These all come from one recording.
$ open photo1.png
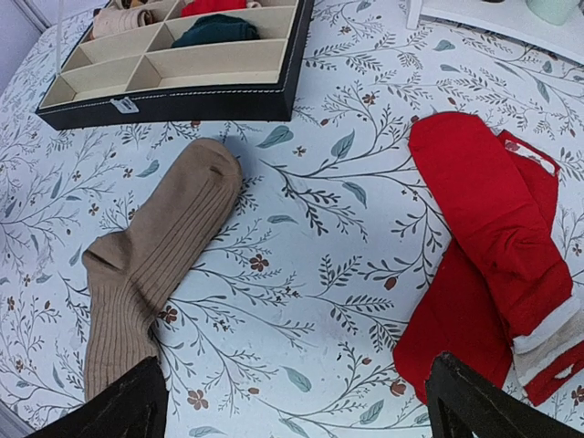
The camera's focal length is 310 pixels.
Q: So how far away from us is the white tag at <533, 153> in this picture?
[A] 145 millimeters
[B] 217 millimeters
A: B
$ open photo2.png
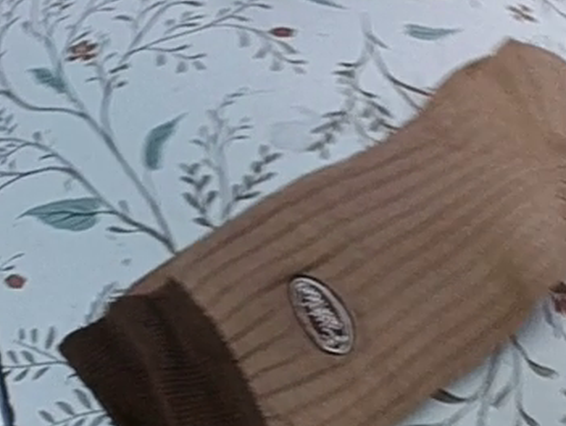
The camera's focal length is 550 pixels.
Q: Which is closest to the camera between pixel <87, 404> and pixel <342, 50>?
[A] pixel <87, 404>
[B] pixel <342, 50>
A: A
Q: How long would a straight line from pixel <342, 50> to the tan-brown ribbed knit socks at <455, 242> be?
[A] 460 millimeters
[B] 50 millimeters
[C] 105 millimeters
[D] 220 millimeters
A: C
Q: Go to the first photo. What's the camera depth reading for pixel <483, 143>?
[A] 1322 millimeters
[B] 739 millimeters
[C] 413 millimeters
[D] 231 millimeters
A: D
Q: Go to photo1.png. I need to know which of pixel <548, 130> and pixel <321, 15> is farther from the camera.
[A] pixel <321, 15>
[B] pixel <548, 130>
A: A
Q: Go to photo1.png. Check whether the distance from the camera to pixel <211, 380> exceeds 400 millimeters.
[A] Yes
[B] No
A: B
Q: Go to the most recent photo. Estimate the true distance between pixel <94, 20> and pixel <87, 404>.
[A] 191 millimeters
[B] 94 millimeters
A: A
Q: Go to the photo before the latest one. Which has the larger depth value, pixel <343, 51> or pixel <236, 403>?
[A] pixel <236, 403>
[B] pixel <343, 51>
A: B
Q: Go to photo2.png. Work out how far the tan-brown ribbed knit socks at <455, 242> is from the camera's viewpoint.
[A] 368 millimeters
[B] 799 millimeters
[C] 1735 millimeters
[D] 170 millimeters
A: D
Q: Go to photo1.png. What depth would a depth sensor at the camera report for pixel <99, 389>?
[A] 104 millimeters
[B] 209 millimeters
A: B
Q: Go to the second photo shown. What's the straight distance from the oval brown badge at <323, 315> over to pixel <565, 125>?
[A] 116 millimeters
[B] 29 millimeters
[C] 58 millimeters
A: A
